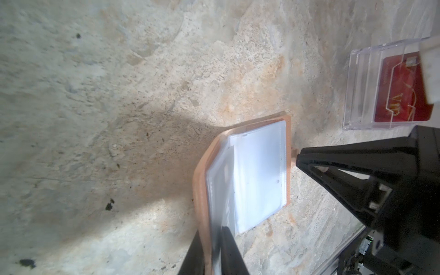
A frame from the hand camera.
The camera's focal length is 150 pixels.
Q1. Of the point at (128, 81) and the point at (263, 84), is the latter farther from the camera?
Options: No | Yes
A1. Yes

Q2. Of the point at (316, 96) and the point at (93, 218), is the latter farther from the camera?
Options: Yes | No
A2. No

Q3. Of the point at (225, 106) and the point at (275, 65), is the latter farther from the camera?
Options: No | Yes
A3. Yes

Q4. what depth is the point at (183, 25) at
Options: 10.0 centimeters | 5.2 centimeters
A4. 10.0 centimeters

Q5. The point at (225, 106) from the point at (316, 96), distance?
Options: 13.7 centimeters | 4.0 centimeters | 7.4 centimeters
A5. 13.7 centimeters

